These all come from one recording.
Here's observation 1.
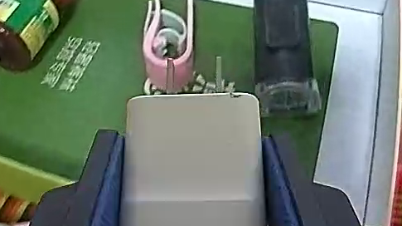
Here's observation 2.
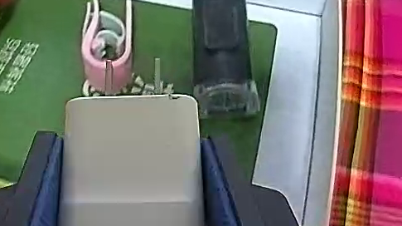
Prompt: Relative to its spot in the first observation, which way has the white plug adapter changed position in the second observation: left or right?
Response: left

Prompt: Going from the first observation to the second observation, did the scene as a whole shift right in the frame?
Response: no

